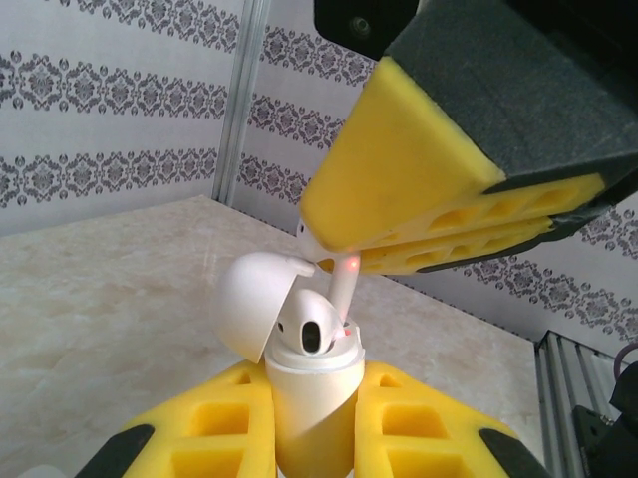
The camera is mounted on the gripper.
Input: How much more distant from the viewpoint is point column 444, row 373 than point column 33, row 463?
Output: The gap is 222 mm.
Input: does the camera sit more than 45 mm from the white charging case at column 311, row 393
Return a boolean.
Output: True
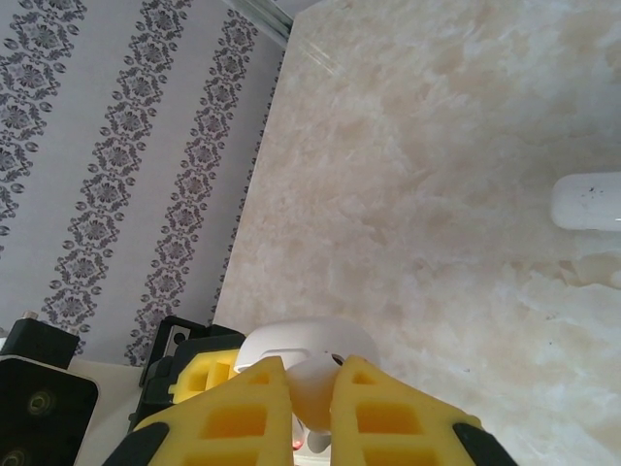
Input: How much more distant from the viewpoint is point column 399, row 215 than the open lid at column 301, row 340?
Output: The gap is 330 mm.
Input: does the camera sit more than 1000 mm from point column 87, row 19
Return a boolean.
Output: False
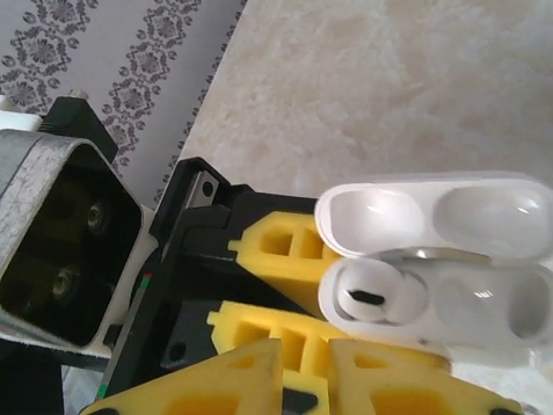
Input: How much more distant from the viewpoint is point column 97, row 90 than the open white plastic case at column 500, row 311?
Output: The gap is 547 mm.
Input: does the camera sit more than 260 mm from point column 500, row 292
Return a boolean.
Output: False
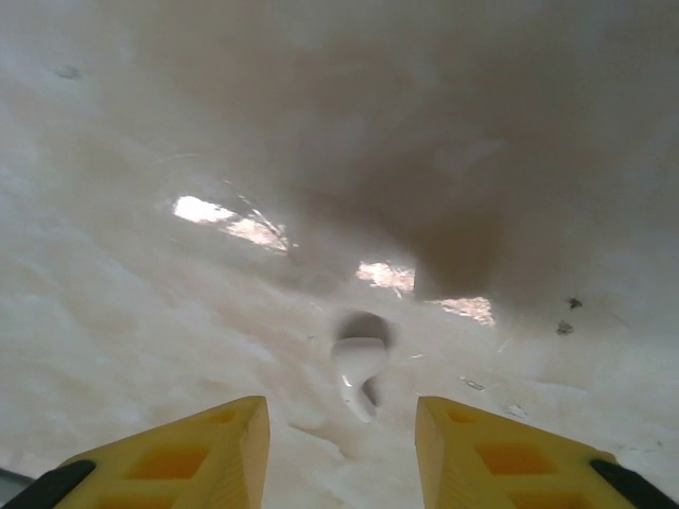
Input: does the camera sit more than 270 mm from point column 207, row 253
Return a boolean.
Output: False
